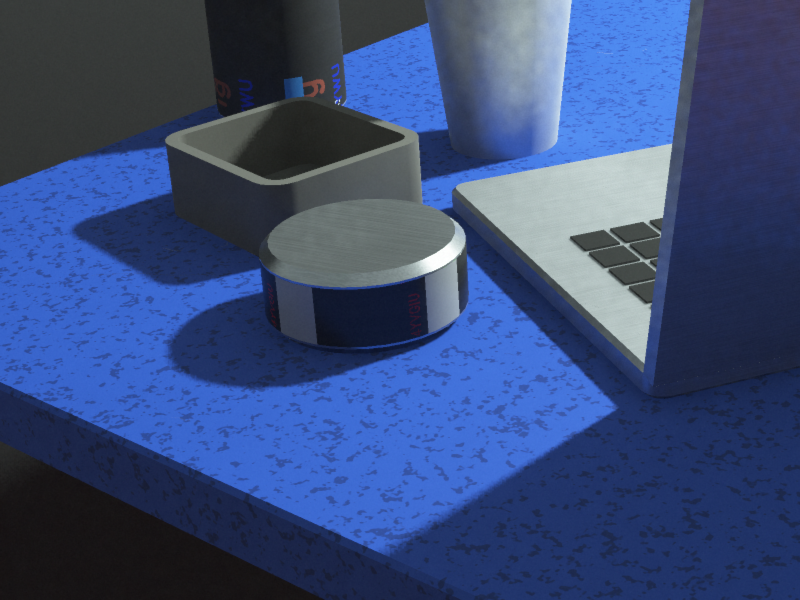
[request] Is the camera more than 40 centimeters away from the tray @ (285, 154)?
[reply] yes
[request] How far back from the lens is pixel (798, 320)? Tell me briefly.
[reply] The distance from the camera to pixel (798, 320) is 57.7 centimeters.
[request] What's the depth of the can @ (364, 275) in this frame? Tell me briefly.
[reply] In this image, the depth of the can @ (364, 275) is roughly 61.3 centimeters.
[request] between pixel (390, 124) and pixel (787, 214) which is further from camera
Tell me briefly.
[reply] Comparing how far pixel (390, 124) and pixel (787, 214) are from the camera, the farther is pixel (390, 124).
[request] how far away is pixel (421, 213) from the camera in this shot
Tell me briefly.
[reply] The depth of pixel (421, 213) is 66.4 centimeters.
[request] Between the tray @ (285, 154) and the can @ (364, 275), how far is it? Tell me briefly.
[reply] Measured point to point, the can @ (364, 275) and the tray @ (285, 154) are 21.4 centimeters apart.
